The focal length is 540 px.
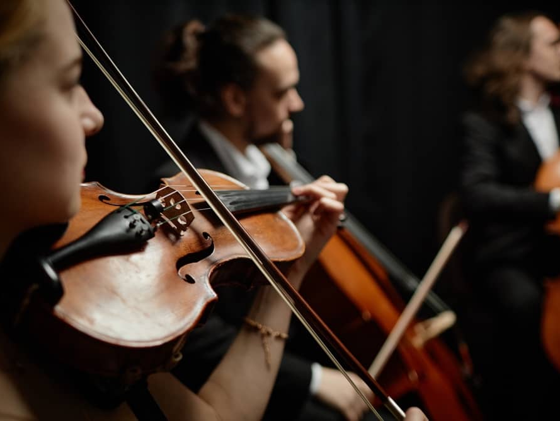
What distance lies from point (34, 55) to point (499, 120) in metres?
1.62

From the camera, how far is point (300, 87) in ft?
6.23

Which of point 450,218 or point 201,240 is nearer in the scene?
point 201,240

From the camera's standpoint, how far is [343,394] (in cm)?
97

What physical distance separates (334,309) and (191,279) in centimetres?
58

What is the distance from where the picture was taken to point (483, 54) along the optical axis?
74.5 inches

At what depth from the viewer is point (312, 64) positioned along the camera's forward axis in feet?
6.32

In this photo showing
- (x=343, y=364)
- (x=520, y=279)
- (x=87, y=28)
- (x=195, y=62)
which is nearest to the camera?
(x=87, y=28)

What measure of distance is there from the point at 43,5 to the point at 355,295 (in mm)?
801

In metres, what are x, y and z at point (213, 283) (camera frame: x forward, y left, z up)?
(0.56, 0.07, -0.08)

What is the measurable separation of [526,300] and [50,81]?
59.4 inches

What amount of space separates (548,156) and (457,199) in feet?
1.02

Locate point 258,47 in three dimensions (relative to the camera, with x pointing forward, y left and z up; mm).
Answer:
(1214, 49, 369)

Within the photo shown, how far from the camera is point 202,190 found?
1.68 ft

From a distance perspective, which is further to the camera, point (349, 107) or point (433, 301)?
point (349, 107)

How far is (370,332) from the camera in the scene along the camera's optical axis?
3.46 ft

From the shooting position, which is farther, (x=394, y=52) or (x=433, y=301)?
(x=394, y=52)

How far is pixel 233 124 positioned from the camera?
1258mm

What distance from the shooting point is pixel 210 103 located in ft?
4.10

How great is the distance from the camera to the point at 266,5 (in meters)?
1.83

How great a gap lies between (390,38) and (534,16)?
554mm

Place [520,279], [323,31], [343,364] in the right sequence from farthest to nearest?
[323,31]
[520,279]
[343,364]

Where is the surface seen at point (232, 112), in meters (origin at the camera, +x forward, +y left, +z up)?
(1.24, 0.11, 0.23)
